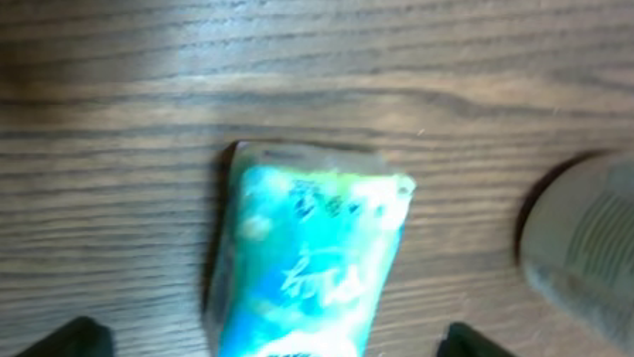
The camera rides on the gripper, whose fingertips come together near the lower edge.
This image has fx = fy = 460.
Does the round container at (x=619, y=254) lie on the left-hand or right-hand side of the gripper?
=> My answer: right.
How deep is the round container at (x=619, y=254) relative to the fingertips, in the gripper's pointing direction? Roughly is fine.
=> 2in more.
